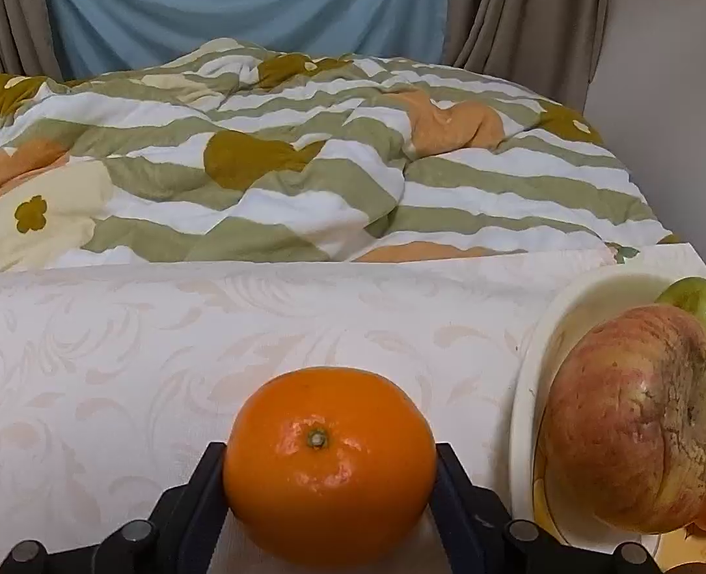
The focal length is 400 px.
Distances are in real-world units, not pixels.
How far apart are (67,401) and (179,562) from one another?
0.368 ft

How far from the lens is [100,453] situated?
0.119m

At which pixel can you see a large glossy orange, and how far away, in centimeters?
(330, 474), 8.3 centimeters

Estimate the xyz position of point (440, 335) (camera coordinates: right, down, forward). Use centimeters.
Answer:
(3.7, 1.9, 16.3)

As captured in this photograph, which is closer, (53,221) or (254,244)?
(254,244)

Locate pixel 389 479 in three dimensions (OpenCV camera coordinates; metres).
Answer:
(0.009, 0.044, 0.085)

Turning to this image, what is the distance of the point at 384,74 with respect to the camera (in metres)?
0.816

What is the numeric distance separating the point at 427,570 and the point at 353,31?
1.385 metres

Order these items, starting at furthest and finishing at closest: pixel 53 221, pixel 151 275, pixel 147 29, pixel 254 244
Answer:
1. pixel 147 29
2. pixel 53 221
3. pixel 254 244
4. pixel 151 275

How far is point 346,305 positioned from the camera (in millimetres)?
170

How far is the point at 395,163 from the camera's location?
0.570 metres

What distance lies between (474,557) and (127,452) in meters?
0.123

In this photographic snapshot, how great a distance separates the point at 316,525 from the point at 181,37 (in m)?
1.455

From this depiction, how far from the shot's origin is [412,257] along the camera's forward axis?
1.352ft

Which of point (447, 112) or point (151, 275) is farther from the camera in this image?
point (447, 112)

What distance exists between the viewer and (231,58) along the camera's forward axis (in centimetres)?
84.3

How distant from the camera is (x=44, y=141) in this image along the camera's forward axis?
0.562 metres

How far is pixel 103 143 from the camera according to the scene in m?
0.614
